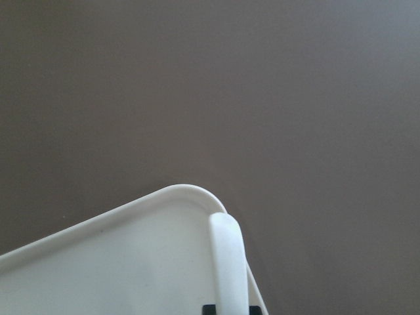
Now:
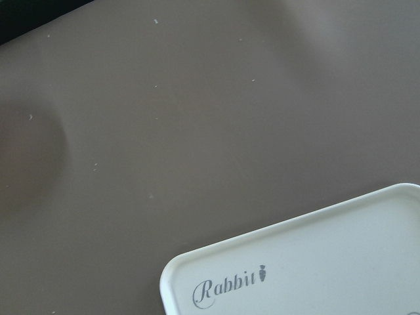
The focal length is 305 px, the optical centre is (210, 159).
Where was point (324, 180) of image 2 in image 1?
[71, 178]
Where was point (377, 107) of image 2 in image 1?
[157, 49]
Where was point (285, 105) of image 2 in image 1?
[1, 50]
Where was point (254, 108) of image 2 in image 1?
out of view
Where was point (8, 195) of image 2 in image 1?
out of view
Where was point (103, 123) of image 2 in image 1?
out of view
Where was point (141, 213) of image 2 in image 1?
out of view
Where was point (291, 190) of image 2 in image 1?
[10, 204]
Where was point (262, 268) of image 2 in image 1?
out of view
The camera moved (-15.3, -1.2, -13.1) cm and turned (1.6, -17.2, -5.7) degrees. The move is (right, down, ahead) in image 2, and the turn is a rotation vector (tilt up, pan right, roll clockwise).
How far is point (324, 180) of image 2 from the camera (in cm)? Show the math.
Same point in image 1: (71, 178)
Lens distortion: small
Without the rotation = (71, 178) rotated by (-1.6, 17.2, 5.7) degrees = (169, 176)
Shift in x = 169 - 324 = -155 px
Pixels from centre = 169 - 210 = -41 px
Depth = (focal length · move right - pixels from centre · move ahead) / shift = (305 · (-15.3) - (-41) · (-13.1)) / (-155) = (-4666.5 - 537.1) / (-155) = -5203.6 / (-155) = 33.6 cm
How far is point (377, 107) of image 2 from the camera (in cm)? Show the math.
Same point in image 1: (157, 49)
Lens distortion: small
Without the rotation = (157, 49) rotated by (-1.6, 17.2, 5.7) degrees = (260, 59)
Shift in x = 260 - 377 = -117 px
Pixels from centre = 260 - 210 = 50 px
Depth = (focal length · move right - pixels from centre · move ahead) / shift = (305 · (-15.3) - 50 · (-13.1)) / (-117) = (-4666.5 - (-655)) / (-117) = -4011.5 / (-117) = 34.3 cm
